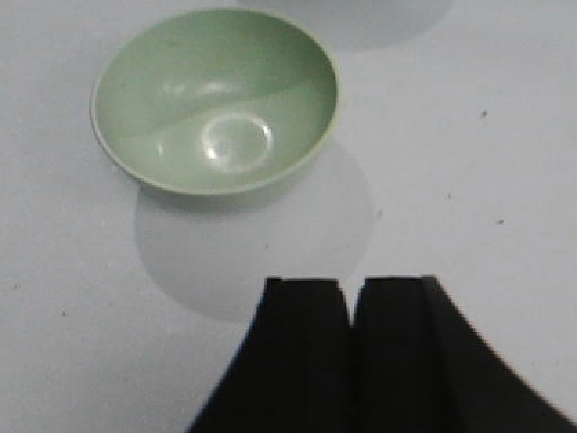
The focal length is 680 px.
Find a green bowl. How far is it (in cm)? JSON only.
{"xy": [215, 103], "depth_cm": 44.5}
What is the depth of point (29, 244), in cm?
38.1
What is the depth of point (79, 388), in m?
0.338
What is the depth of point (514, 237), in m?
0.393
